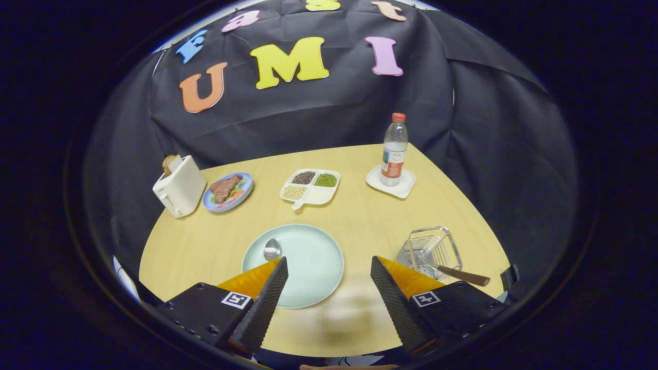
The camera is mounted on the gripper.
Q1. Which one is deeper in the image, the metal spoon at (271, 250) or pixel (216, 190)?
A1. pixel (216, 190)

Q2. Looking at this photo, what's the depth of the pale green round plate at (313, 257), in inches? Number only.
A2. 11.3

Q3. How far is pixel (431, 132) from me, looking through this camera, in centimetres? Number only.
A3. 78.0

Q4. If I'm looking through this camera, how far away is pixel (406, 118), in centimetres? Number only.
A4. 76.2

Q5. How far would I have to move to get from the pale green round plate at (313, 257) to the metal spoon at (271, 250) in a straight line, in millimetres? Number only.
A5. 89

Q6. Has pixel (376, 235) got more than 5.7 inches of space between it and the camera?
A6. yes

